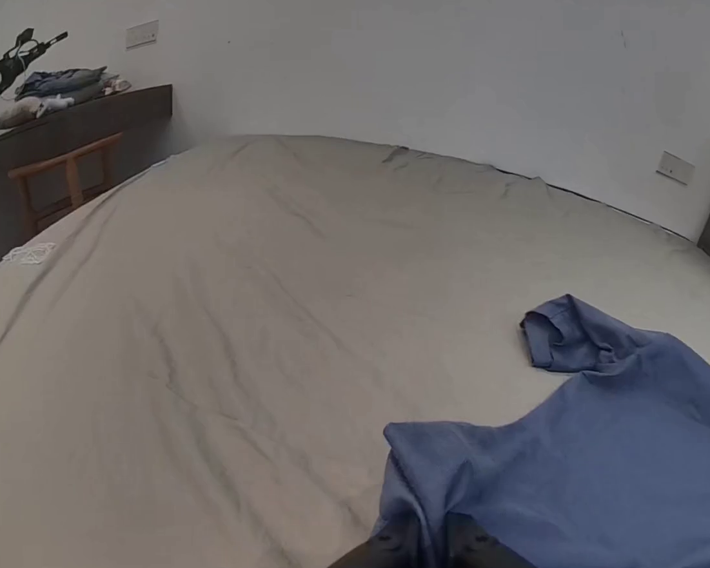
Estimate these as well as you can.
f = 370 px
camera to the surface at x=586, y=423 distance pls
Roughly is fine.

0.28m

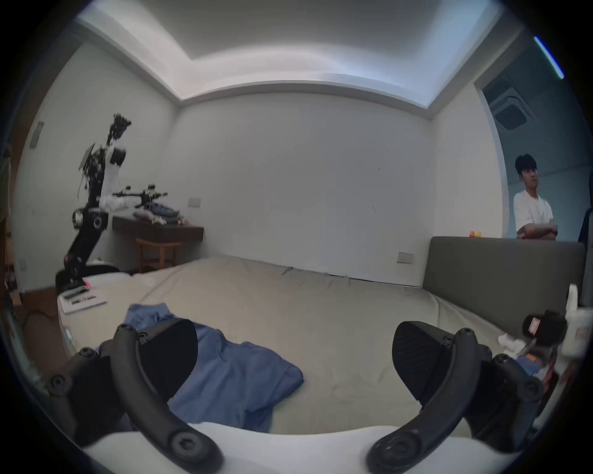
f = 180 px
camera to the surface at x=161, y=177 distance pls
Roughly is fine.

1.70m

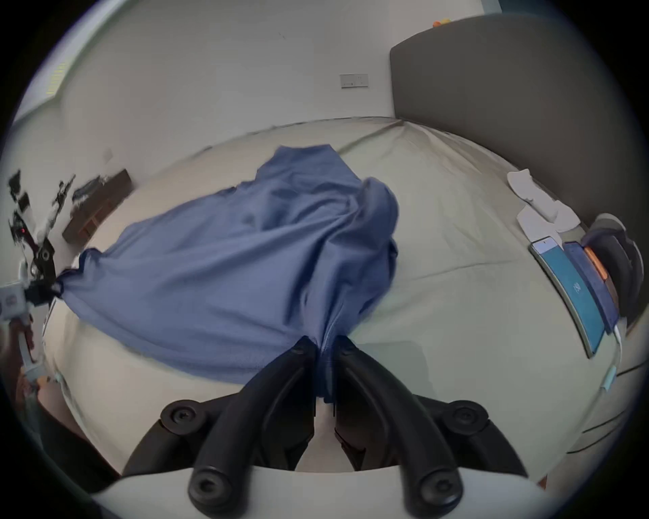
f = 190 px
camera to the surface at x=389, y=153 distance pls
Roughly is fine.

0.35m

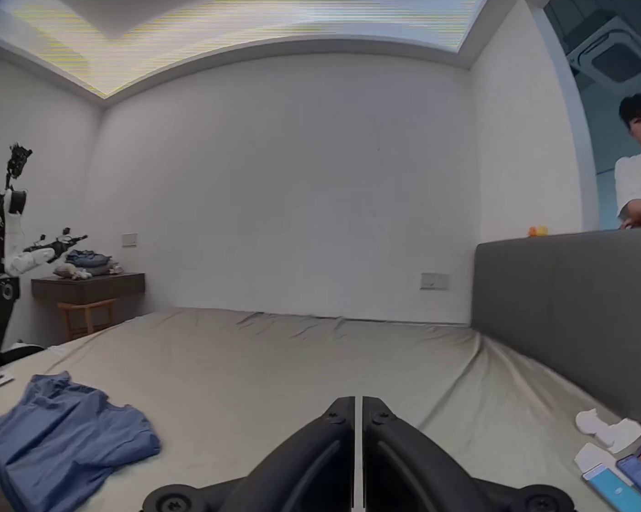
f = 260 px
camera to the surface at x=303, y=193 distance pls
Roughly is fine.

1.54m

